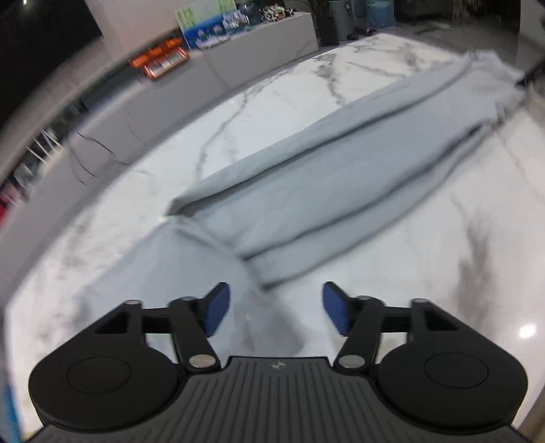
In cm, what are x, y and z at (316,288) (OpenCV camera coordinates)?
(2.6, 4.1, 16.4)

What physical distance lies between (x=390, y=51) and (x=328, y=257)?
0.43 m

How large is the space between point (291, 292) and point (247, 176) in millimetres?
111

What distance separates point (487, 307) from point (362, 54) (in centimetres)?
43.7

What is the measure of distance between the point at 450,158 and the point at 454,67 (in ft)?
0.75

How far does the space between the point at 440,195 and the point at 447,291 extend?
81 millimetres

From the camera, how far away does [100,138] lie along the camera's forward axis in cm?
101.0

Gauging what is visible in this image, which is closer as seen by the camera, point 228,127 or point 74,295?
point 74,295

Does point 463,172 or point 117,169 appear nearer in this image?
point 463,172

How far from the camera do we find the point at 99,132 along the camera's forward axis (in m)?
0.99

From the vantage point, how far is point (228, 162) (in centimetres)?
26.3

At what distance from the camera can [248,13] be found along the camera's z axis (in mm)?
1126

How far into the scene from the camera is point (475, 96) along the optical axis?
0.22 metres

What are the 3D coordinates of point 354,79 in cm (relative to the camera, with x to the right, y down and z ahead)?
(10.9, -21.0, 30.7)

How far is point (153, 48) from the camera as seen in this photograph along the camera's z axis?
1068 millimetres

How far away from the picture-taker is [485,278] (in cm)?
12.9

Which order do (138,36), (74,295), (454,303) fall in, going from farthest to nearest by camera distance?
(138,36)
(74,295)
(454,303)

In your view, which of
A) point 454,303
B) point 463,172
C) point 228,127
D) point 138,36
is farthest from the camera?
point 138,36

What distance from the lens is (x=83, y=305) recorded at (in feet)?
0.69

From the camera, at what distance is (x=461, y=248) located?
14.5 cm

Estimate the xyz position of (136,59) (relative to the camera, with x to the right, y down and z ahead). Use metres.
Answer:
(-0.805, -0.955, 1.052)

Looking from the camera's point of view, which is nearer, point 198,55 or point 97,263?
point 97,263

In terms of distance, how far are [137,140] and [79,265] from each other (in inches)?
45.30
